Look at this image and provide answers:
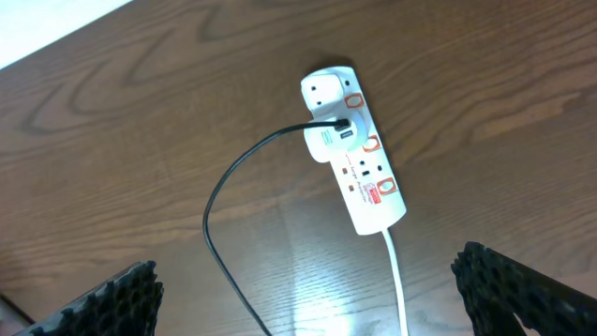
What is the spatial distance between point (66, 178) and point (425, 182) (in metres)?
0.53

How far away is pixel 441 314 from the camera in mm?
383

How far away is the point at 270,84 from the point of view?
40.5 centimetres

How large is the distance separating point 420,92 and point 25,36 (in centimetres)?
56.4

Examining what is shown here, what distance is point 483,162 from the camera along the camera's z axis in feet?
1.20

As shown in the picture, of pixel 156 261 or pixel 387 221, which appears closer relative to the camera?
pixel 387 221

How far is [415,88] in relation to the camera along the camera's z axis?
1.232ft

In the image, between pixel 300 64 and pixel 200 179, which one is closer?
pixel 300 64

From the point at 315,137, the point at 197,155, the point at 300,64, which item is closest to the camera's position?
the point at 315,137

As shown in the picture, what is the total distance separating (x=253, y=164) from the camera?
415 mm

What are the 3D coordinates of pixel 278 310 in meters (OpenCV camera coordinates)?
(-0.027, 0.196, 0.418)

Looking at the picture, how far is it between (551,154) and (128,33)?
580mm

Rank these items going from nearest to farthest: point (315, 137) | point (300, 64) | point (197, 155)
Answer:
point (315, 137) < point (300, 64) < point (197, 155)

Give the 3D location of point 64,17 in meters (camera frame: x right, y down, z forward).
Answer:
(-0.338, -0.217, 0.429)

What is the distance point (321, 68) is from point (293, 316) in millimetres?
335

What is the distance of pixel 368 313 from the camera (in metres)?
0.40

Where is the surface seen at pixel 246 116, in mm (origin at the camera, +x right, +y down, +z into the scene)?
(-71, -70, 413)

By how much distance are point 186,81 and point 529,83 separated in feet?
1.42

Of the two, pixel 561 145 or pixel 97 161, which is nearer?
pixel 561 145

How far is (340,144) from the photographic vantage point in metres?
0.34

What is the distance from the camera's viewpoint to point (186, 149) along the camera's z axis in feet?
1.41

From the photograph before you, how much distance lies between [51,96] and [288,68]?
14.98 inches

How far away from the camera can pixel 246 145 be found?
415 millimetres
